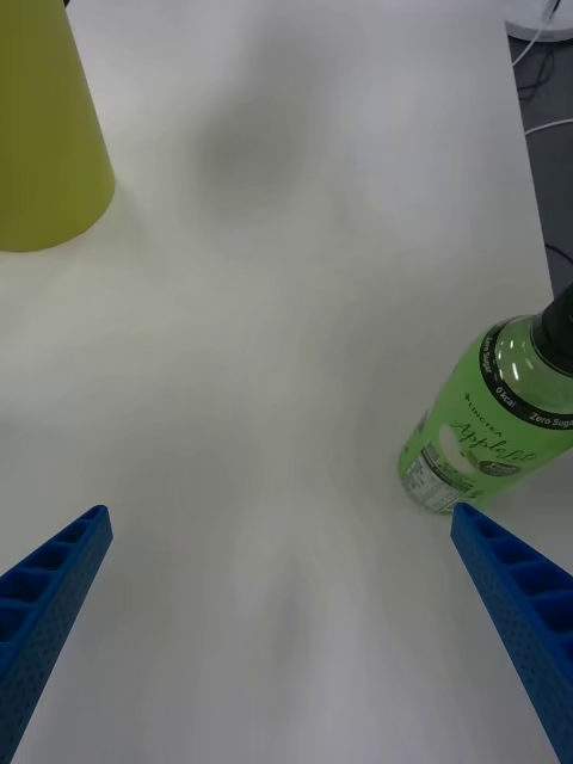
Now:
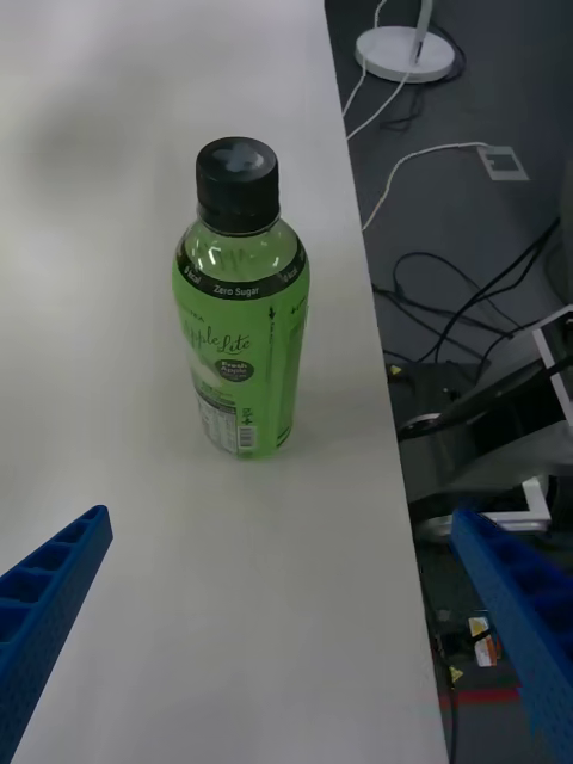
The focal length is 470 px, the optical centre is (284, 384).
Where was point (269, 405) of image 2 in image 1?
[502, 487]
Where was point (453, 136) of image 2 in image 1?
out of view
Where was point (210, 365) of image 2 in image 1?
[473, 460]
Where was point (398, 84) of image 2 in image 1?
[527, 43]
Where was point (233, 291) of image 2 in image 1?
[550, 421]
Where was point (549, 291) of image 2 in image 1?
out of view
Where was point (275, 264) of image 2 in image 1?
out of view
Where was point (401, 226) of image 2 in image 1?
hidden
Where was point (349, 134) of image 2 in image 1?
hidden
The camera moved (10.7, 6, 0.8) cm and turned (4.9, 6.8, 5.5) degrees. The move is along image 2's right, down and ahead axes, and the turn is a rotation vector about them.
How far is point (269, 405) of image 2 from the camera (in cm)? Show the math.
Same point in image 1: (502, 487)
Lens distortion: small
Without the rotation = (502, 487) rotated by (-4.9, -6.8, -5.5) degrees = (451, 506)
Parallax in x = 451 - 269 = 182 px
Pixels from centre = 451 - 284 = 167 px
Depth = (focal length * move right - pixels from centre * move ahead) / parallax = (470 * 10.7 - 167 * 0.8) / 182 = (5029 - 133.6) / 182 = 4895.4 / 182 = 26.9 cm
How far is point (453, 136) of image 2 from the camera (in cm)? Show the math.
Same point in image 1: out of view, so can't triangulate
Depth by eye ~ 195.0 cm
